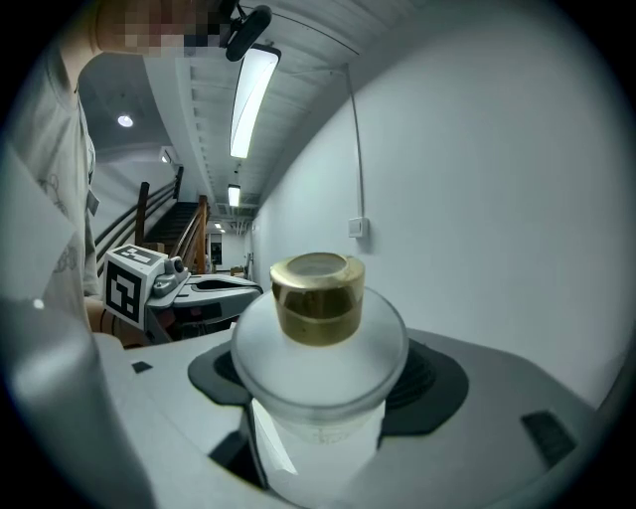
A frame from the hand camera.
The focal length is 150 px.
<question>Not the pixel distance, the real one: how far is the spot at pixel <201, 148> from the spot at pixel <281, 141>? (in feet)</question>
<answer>The distance is about 3.7 feet.</answer>
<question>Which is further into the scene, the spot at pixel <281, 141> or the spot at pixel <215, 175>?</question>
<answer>The spot at pixel <215, 175>.</answer>
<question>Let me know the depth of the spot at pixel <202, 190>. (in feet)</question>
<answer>I'd say 7.8 feet.</answer>
